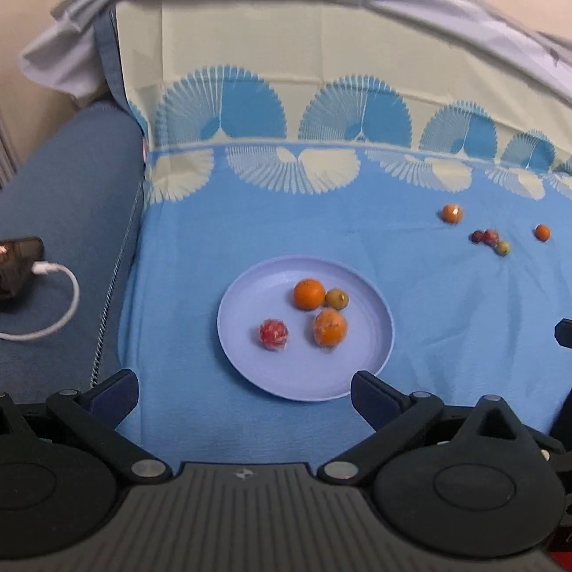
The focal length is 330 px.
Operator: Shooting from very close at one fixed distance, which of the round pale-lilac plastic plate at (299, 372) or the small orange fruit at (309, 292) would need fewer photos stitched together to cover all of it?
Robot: the small orange fruit
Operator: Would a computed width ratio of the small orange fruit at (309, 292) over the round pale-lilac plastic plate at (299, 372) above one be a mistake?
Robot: yes
